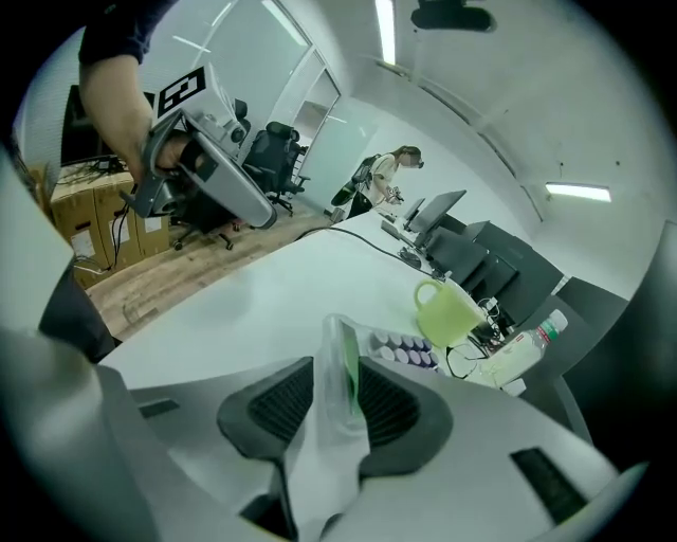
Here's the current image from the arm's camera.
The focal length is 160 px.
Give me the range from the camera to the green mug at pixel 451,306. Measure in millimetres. 202 mm.
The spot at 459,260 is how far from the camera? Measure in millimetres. 718 mm.
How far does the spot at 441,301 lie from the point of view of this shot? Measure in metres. 0.217 m.
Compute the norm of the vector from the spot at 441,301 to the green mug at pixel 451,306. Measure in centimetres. 1.8 cm.
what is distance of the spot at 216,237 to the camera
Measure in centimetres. 122.9 cm.
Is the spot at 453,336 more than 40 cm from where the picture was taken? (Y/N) N.
